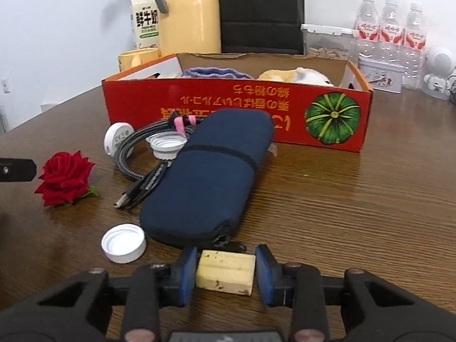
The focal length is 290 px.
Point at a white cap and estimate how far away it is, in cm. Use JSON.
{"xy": [124, 242], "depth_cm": 18.3}
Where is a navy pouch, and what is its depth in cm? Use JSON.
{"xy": [210, 175], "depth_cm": 19.8}
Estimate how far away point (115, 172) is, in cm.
27.9
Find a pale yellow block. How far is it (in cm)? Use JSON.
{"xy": [225, 271], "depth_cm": 13.4}
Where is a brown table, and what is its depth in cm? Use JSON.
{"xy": [401, 214], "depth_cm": 20.7}
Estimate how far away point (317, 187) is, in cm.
24.5
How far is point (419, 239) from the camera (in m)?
0.18
